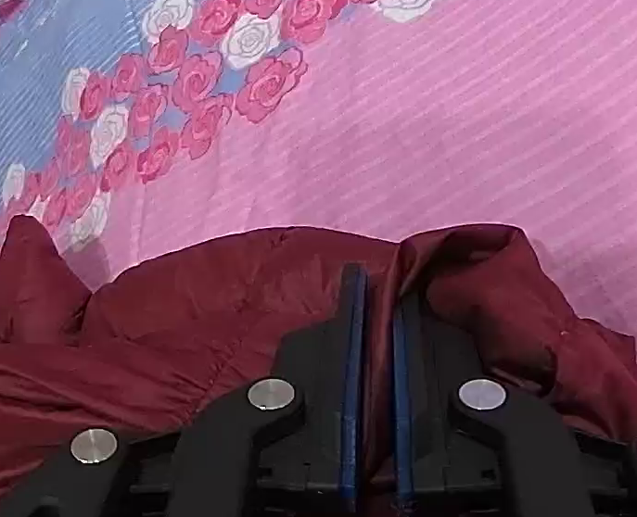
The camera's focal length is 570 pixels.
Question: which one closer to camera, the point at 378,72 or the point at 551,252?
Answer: the point at 551,252

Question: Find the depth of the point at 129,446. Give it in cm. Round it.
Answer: 8cm

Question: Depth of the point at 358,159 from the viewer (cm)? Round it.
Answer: 17cm

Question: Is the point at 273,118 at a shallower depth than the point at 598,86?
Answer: no

